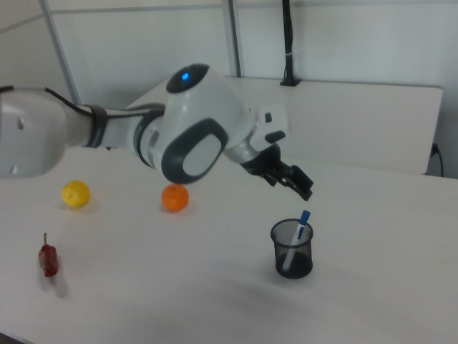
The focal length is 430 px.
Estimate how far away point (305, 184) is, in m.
0.777
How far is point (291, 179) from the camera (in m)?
0.744
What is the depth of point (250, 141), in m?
0.690
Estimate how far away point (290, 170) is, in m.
0.749
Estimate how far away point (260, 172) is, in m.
0.755
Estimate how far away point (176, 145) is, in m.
0.617
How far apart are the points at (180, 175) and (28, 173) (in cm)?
20.7
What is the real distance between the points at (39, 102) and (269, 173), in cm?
41.2
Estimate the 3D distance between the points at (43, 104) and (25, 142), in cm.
5.7
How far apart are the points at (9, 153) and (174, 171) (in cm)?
22.3
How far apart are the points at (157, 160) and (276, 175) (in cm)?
24.6
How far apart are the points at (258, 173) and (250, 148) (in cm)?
7.1
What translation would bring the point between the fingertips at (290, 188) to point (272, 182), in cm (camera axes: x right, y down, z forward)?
-3.4, -1.2, 2.5
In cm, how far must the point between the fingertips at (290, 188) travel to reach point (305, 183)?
8.4
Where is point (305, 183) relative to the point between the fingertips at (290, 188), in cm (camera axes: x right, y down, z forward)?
1.5, -1.2, -8.3
